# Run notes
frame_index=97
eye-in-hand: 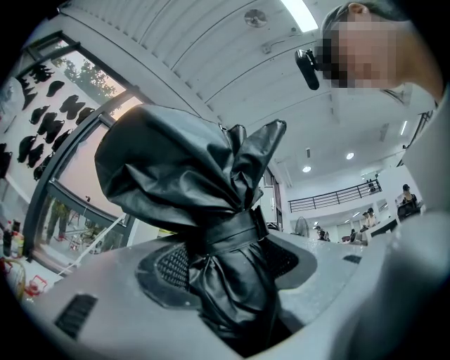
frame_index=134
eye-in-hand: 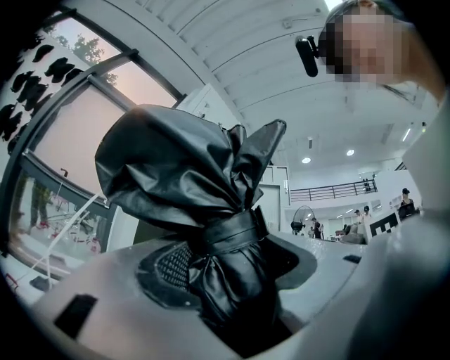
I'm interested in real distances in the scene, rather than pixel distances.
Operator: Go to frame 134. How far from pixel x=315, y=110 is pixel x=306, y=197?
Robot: about 5.95 m
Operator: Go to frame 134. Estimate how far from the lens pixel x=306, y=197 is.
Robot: about 5.53 m
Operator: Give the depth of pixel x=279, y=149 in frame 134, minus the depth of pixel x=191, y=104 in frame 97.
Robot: 3.56 m
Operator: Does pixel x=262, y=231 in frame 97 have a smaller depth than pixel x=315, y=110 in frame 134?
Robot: yes
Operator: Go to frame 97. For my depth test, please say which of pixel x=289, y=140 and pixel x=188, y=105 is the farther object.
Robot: pixel x=289, y=140
